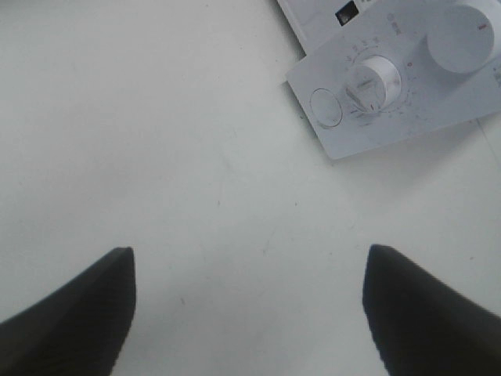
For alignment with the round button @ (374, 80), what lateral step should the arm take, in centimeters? Just about 8.8 cm to the right.
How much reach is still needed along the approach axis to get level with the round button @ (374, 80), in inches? That'd be 6.6 in.
